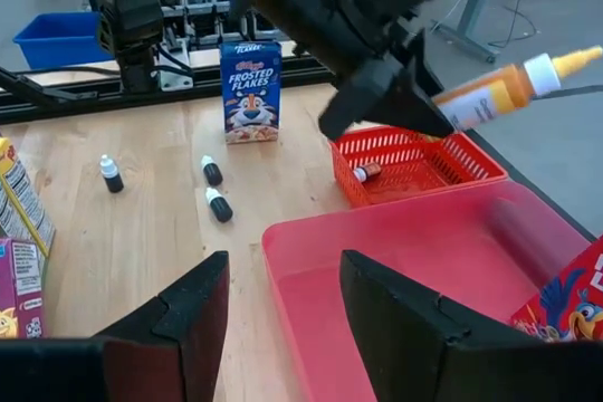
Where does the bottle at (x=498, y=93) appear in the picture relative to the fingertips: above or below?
In the picture, the bottle at (x=498, y=93) is above the fingertips.
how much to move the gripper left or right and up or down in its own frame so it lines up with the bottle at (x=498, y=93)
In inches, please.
To center the bottle at (x=498, y=93) on the tool axis, the gripper moves 6.9 in to the right and 1.5 in up.
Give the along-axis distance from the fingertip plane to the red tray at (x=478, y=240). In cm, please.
23.5 cm or so.
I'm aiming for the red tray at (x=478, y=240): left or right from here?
Right for the red tray at (x=478, y=240).
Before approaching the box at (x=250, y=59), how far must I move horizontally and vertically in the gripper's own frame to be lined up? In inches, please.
The alignment correction needed for the box at (x=250, y=59) in the tool frame is 0.3 in to the left and 2.5 in up.
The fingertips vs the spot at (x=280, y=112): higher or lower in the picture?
The fingertips are lower in the picture.
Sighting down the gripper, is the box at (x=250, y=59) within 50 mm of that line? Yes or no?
no
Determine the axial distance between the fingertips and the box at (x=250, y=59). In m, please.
About 0.355 m, forward only.
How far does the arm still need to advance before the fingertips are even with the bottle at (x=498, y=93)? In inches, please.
I'd say 7.2 in.
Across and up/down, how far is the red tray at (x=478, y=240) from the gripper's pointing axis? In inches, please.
Go 8.8 in to the right and 4.3 in down.
